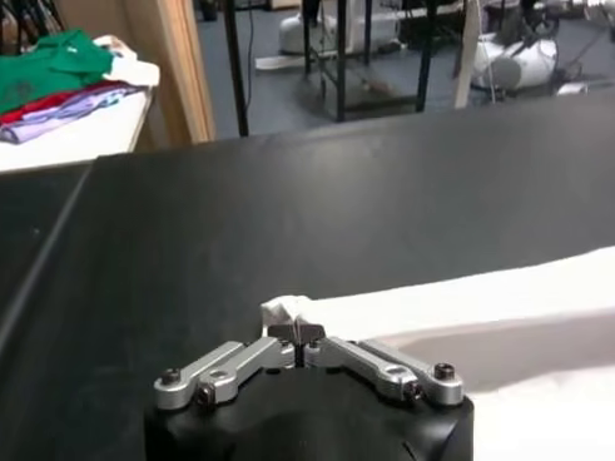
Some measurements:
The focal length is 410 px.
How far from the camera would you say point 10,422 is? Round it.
27 cm.
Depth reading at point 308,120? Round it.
257 cm.
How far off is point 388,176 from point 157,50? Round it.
72 cm.
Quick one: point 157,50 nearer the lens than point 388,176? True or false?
False.
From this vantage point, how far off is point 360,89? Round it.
293 cm.
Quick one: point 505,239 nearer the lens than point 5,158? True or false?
True.
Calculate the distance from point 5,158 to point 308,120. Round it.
210 cm.
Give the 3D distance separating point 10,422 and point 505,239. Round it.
43 cm.
